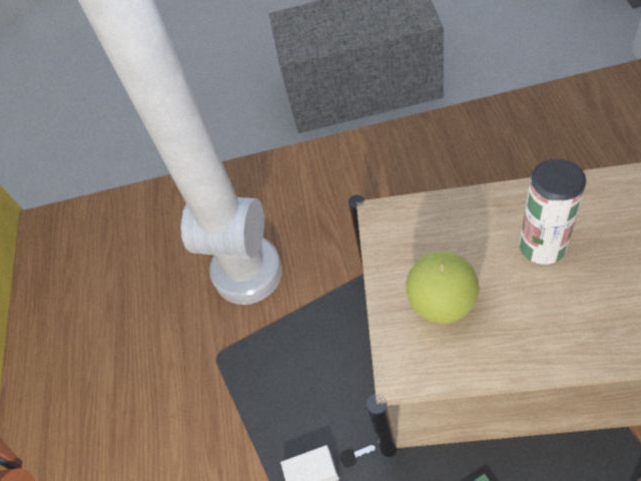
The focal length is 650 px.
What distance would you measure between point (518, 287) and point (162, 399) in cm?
52.2

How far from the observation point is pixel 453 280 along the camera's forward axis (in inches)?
26.86

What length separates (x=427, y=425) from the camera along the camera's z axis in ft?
2.772

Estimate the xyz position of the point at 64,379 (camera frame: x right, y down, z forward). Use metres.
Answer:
(-0.386, 0.209, 0.977)

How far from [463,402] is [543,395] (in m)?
0.102

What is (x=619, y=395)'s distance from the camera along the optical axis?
827 millimetres

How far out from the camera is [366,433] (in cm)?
86.0

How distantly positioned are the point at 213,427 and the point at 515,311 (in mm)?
442

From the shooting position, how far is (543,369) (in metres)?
0.689

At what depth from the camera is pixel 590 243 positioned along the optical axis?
2.491 ft

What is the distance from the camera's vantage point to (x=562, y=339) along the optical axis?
703 millimetres

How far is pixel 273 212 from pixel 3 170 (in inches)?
70.56

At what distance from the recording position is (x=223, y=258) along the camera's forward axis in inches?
36.35

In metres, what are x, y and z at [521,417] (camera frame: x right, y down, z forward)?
(0.256, 0.226, 0.832)

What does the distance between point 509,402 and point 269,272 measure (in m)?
0.384

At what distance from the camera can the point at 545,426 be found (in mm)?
821

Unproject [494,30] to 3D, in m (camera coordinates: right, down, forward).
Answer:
(0.651, -0.787, 2.441)

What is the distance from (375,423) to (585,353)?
23.8cm
